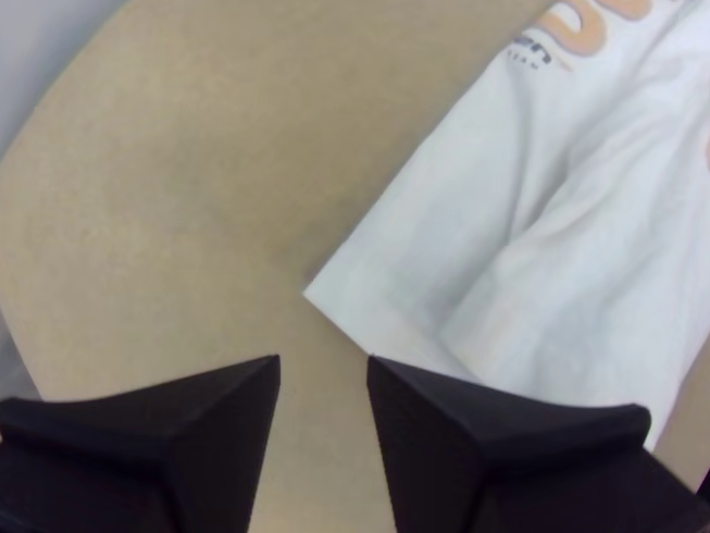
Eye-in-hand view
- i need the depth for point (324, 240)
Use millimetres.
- Its depth is about 176 millimetres.
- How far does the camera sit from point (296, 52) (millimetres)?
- Estimated at 179 millimetres.
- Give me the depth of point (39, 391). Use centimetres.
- Roughly 19.9 centimetres.
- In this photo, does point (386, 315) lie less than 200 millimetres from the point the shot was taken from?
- Yes.
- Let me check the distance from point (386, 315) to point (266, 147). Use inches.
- Estimated: 4.0 inches.
